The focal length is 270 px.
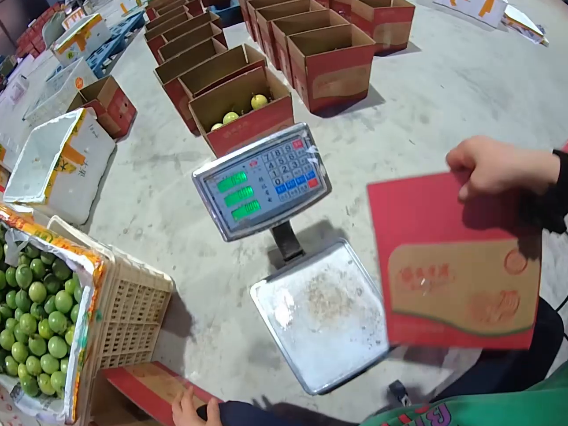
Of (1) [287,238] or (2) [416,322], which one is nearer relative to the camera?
(2) [416,322]

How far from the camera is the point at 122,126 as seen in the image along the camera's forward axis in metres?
1.131

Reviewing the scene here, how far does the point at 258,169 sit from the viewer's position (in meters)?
0.497

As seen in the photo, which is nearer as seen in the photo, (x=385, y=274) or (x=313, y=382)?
(x=385, y=274)

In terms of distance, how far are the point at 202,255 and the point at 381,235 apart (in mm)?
632

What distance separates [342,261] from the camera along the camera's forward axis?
69.1 centimetres

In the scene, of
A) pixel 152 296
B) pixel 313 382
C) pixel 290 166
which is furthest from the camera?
pixel 152 296

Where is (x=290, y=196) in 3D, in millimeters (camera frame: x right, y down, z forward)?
(12, -33, 524)

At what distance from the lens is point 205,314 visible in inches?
30.60

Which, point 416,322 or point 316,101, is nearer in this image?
point 416,322

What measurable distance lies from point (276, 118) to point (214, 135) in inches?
7.18

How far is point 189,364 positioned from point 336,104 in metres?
1.066

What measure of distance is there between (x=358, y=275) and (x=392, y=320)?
0.918 feet

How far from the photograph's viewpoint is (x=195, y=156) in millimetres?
1028

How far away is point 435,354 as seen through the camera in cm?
61.7

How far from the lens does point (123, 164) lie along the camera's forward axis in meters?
1.073

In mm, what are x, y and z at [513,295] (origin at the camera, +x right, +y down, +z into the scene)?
(314, 109, 258)

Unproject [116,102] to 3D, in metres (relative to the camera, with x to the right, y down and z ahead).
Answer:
(-0.838, -0.557, 1.076)

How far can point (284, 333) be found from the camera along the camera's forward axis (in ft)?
2.098

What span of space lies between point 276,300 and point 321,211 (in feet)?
1.088

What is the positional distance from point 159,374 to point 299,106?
1.106 m

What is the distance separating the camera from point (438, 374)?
0.592 meters

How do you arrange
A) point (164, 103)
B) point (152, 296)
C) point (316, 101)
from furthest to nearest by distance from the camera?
point (164, 103)
point (316, 101)
point (152, 296)
